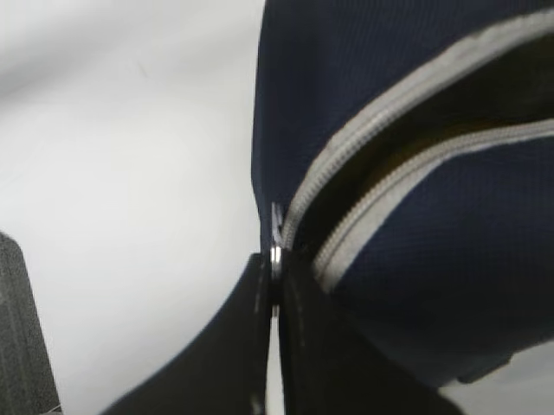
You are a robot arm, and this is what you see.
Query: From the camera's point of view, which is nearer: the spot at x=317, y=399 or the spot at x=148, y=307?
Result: Going with the spot at x=317, y=399.
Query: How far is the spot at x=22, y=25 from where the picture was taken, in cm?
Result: 53.2 centimetres from the camera.
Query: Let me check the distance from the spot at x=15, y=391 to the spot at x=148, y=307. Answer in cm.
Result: Roughly 10.0 centimetres in a straight line.
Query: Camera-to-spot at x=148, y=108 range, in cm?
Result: 43.0 centimetres, roughly.
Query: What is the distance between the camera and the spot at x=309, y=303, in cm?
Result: I'd say 8.9 centimetres.
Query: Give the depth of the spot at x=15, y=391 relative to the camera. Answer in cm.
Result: About 29.1 centimetres from the camera.
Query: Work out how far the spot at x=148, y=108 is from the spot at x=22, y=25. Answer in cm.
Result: 24.6 centimetres or so.
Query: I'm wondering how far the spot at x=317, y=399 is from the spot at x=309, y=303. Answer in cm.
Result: It's about 3.1 centimetres.
